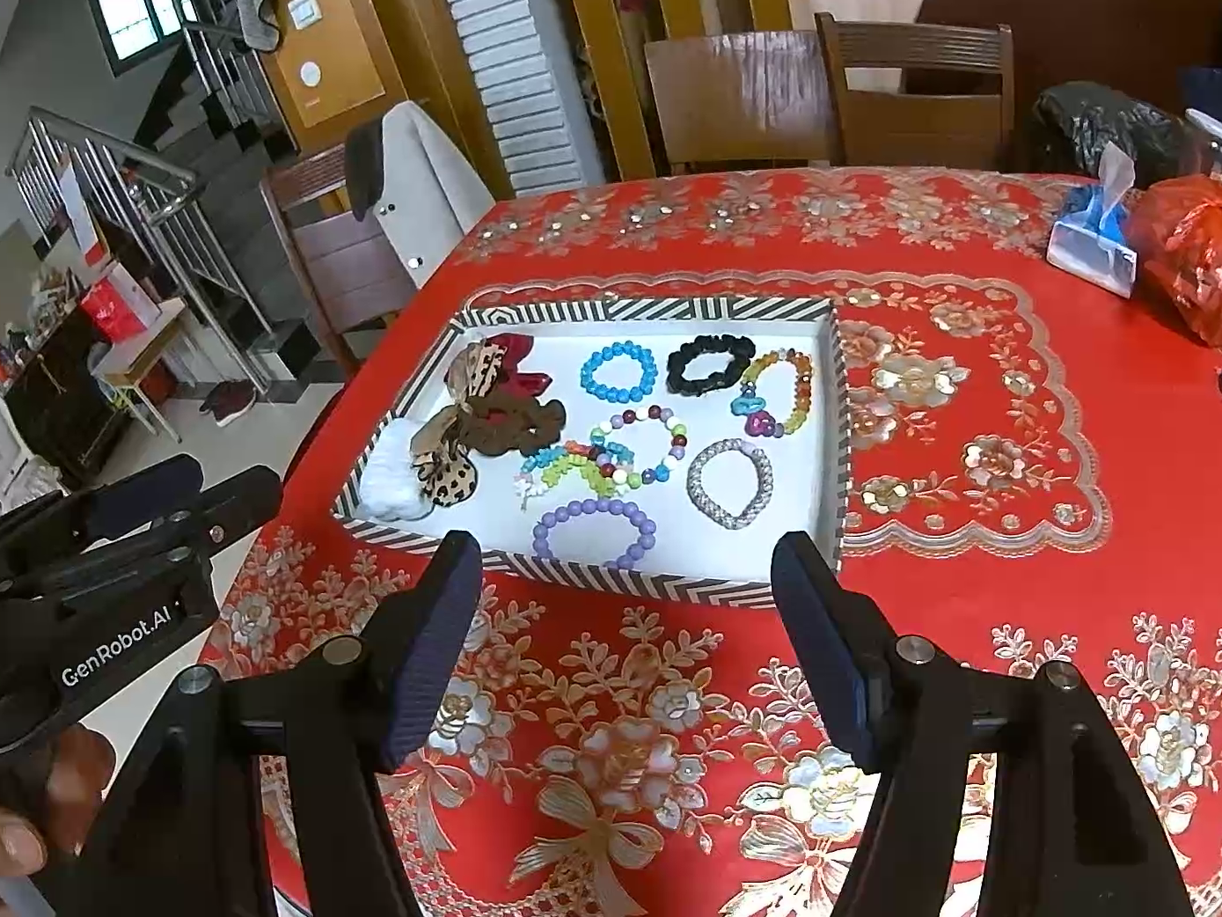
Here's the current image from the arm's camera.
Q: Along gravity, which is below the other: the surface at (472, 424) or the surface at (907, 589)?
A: surface at (907, 589)
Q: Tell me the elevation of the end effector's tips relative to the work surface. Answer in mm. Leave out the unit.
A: 164
